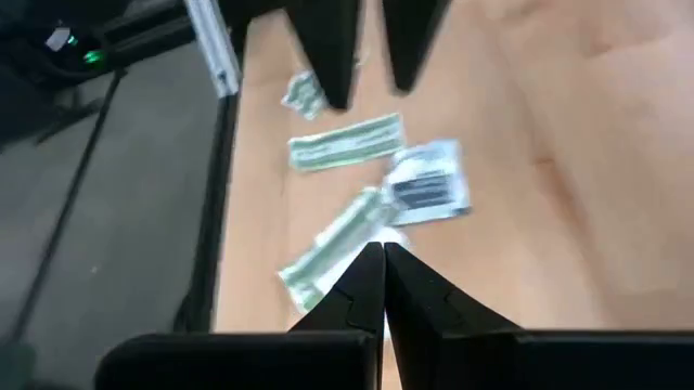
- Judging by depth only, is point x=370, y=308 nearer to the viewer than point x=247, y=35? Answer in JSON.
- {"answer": true}
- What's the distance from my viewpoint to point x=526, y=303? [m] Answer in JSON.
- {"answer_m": 0.178}
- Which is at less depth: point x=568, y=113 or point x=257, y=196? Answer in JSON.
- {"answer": "point x=568, y=113"}
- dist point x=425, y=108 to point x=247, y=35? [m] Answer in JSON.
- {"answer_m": 0.231}
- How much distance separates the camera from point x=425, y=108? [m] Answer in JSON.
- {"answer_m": 0.257}
